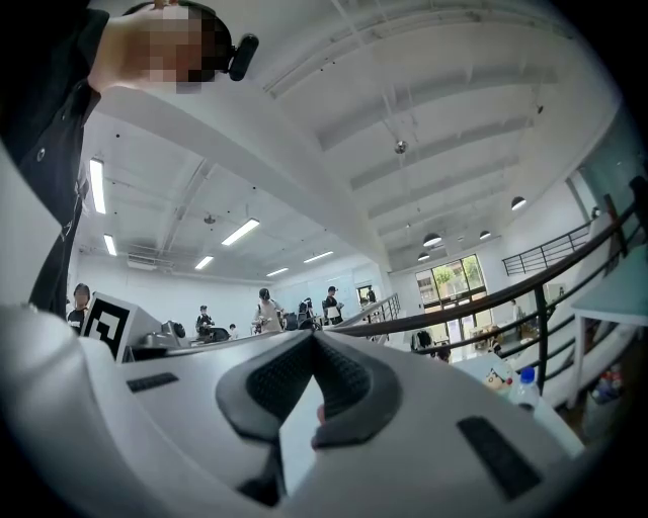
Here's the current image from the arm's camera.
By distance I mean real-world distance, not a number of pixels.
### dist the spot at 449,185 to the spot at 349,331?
Approximately 4.99m.

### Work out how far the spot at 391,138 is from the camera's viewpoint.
It's 2.23m away.

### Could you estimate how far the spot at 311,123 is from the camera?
About 1.89m from the camera.

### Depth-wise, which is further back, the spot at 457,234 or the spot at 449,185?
It's the spot at 457,234.

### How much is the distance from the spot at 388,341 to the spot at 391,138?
4.02m

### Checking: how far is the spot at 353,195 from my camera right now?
Looks like 3.58m.

